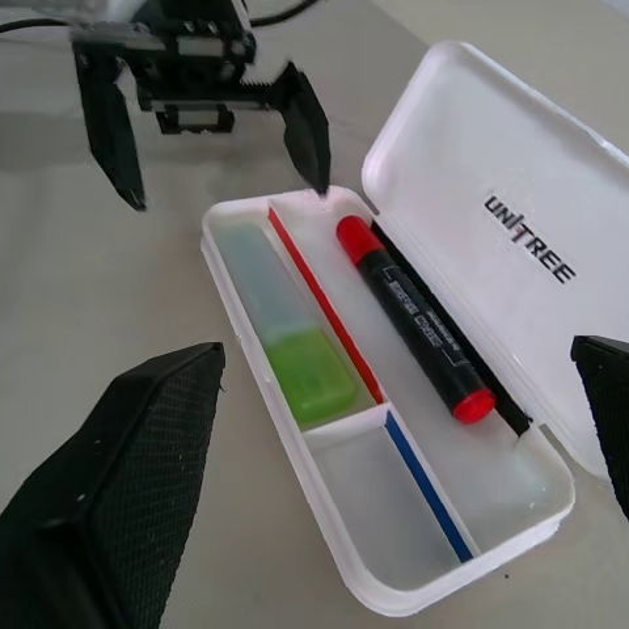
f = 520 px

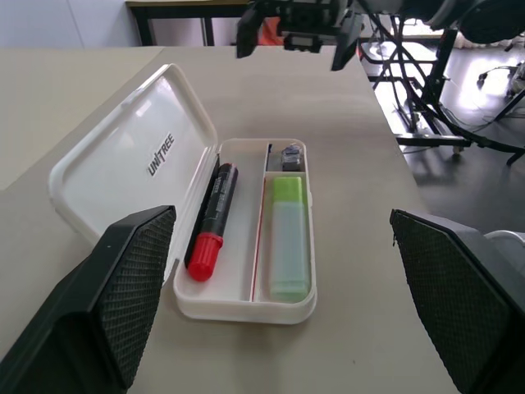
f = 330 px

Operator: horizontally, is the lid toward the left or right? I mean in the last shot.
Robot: Left
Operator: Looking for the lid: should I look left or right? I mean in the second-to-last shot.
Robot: Right
